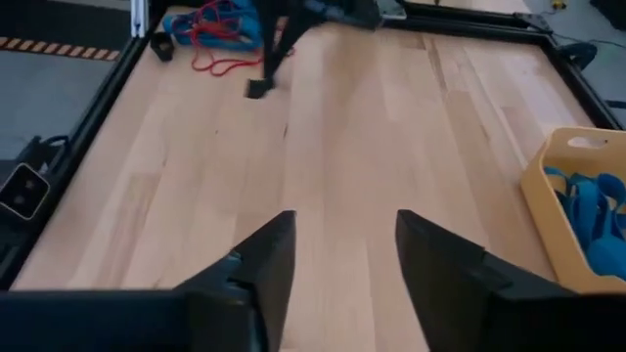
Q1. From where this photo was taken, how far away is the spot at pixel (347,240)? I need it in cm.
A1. 34.1 cm

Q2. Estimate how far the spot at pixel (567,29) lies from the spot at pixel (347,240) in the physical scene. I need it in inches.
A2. 124.4 in

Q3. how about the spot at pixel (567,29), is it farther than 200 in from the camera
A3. no

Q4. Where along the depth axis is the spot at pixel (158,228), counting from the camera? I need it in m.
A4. 0.327 m

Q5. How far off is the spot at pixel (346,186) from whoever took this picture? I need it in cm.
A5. 38.1 cm

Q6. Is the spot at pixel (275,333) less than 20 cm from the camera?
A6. yes

